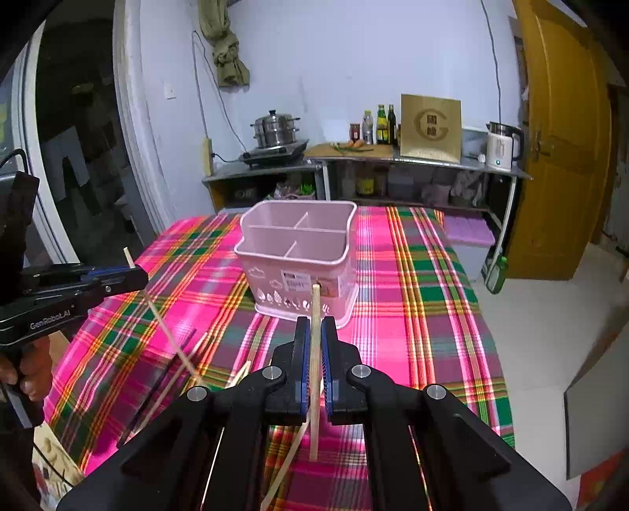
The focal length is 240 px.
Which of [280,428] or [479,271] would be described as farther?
[479,271]

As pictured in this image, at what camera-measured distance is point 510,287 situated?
3.772 ft

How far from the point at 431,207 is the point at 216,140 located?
141.5 cm

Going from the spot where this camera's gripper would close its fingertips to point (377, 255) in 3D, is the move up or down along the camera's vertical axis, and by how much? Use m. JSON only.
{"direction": "up", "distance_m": 0.052}

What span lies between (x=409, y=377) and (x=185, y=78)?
162.3 cm

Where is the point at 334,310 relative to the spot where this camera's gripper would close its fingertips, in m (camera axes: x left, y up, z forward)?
(-0.026, -0.023, 0.176)

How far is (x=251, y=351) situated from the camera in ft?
0.982

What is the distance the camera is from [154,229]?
1.269 m

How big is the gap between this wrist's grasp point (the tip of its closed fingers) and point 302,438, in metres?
0.160

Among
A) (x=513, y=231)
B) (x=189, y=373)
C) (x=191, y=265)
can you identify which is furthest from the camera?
(x=513, y=231)

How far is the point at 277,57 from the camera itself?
1157mm

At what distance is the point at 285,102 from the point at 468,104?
119.1cm

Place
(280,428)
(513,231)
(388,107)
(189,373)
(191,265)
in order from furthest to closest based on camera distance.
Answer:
1. (388,107)
2. (513,231)
3. (191,265)
4. (189,373)
5. (280,428)

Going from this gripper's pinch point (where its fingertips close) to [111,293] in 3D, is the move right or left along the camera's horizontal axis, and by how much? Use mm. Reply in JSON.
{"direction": "left", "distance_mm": 151}

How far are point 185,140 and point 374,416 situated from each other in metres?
1.467

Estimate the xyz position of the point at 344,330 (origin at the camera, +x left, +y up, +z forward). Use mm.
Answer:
(-43, -89, 312)

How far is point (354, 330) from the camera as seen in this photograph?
308mm

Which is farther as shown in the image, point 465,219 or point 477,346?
point 465,219

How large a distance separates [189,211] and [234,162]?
0.469 m

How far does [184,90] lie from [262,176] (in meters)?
0.759

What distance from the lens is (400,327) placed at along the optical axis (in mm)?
301

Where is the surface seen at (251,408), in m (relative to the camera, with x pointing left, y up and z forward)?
(0.018, -0.043, 0.061)

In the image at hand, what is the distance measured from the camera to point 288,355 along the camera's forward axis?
91 millimetres

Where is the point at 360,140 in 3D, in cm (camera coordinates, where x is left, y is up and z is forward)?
(-26.5, 68.0, 120.0)

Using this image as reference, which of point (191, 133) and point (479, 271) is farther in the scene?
point (479, 271)

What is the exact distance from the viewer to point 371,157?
1.006 meters

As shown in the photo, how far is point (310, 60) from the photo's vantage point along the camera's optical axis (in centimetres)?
113.6
